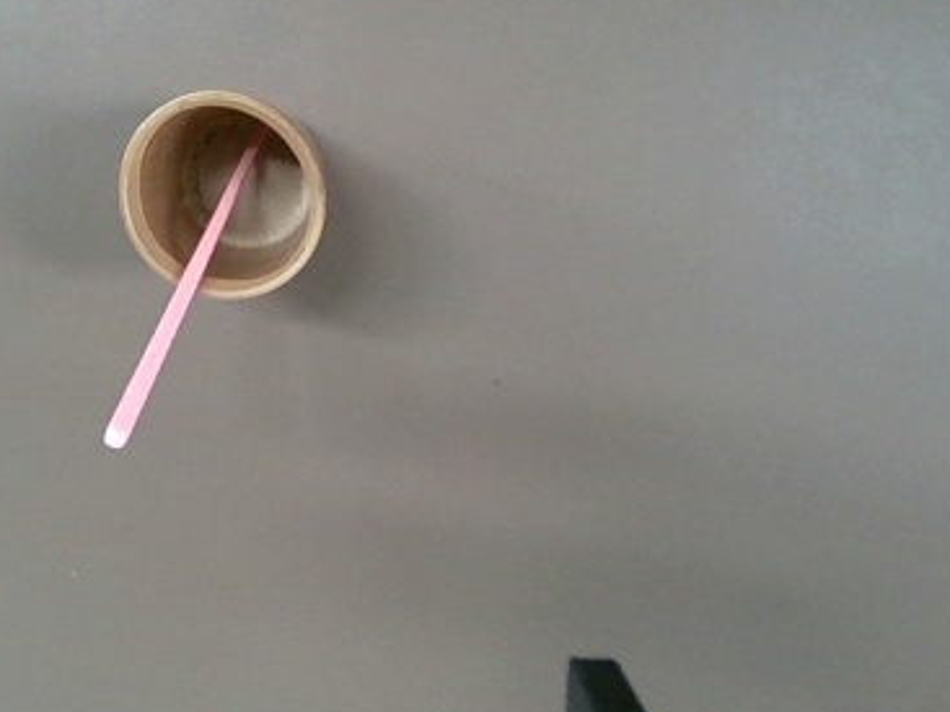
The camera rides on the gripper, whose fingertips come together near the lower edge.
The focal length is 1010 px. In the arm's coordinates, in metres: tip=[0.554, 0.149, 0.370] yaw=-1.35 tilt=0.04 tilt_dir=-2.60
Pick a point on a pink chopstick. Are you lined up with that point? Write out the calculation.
Pink chopstick: pixel (120, 428)
Going straight down, the gripper lands at: (311, 322)
Offset right in the picture ≈ -0.061 m
Offset up in the picture ≈ -0.003 m
Picture right, in the arm's axes = (cos(yaw), sin(yaw)) = (cos(-1.35), sin(-1.35)) = (0.219, -0.976)
Picture up, in the arm's axes = (-sin(yaw), cos(yaw)) = (0.976, 0.219)
Move = offset right × picture right + offset up × picture up = -0.061 × (0.219, -0.976) + (-0.003) × (0.976, 0.219) = (-0.016, 0.059) m
Goal = tip + move = (0.554, 0.149) + (-0.016, 0.059) = (0.538, 0.208) m
Distance to move = √((-0.016)² + 0.059²) = 0.061 m
Lined up (within 0.02 m)? 0.061 ≥ 0.02, so no
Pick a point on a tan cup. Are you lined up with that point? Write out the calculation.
Tan cup: pixel (205, 151)
Going straight down, the gripper lands at: (311, 322)
Offset right in the picture ≈ -0.050 m
Offset up in the picture ≈ 0.089 m
Picture right, in the arm's axes = (cos(yaw), sin(yaw)) = (cos(-1.35), sin(-1.35)) = (0.219, -0.976)
Picture up, in the arm's axes = (-sin(yaw), cos(yaw)) = (0.976, 0.219)
Move = offset right × picture right + offset up × picture up = -0.050 × (0.219, -0.976) + 0.089 × (0.976, 0.219) = (0.076, 0.068) m
Goal = tip + move = (0.554, 0.149) + (0.076, 0.068) = (0.630, 0.217) m
Distance to move = √(0.076² + 0.068²) = 0.102 m
Lined up (within 0.02 m)? 0.102 ≥ 0.02, so no
